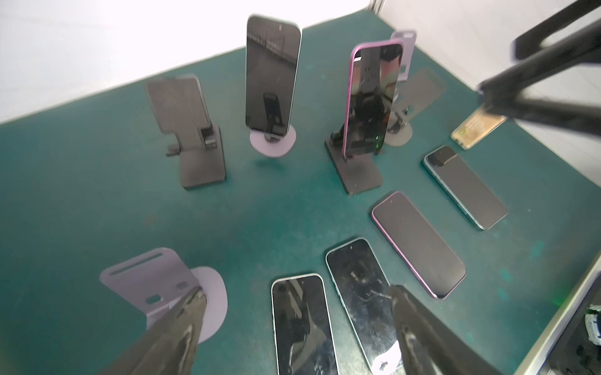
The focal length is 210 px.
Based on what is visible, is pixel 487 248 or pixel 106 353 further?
pixel 487 248

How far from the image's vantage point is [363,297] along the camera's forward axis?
287 millimetres

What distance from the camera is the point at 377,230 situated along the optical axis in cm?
33.5

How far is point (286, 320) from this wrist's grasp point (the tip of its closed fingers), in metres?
0.214

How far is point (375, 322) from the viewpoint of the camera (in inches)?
10.86

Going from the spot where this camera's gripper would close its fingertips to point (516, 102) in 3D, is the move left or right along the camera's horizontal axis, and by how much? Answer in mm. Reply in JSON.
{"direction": "right", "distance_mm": 98}

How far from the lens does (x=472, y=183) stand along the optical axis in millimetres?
377

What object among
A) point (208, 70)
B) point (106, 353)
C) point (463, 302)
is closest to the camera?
point (106, 353)

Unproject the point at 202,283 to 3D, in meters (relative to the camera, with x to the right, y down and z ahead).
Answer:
(-0.128, 0.132, 0.285)

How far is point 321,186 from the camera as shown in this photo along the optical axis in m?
0.364

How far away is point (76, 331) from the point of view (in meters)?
0.255

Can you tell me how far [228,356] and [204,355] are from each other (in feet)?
0.094

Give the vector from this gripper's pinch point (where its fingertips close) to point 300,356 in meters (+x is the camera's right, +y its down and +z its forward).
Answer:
(0.006, 0.151, 0.162)

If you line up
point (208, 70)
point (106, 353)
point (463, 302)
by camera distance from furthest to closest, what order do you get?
point (208, 70), point (463, 302), point (106, 353)

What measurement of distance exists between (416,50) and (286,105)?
46.9 centimetres

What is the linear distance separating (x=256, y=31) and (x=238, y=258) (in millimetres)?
286

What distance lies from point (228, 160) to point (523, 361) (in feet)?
1.627

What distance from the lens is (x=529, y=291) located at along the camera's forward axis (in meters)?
0.309

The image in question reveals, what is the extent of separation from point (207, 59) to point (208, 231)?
38.4 cm

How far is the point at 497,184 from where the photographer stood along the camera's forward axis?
386mm

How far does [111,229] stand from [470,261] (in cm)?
54.3

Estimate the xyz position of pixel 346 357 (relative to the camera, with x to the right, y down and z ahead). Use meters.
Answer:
(0.063, 0.208, 0.262)

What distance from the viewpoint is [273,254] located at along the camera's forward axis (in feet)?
1.014

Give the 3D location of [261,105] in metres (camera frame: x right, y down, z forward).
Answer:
(-0.053, -0.105, 0.317)

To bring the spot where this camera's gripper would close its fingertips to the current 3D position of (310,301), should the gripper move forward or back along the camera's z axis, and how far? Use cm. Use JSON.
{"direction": "forward", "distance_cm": 18.7}

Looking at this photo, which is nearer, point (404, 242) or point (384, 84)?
point (384, 84)

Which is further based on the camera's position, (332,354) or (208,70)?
(208,70)
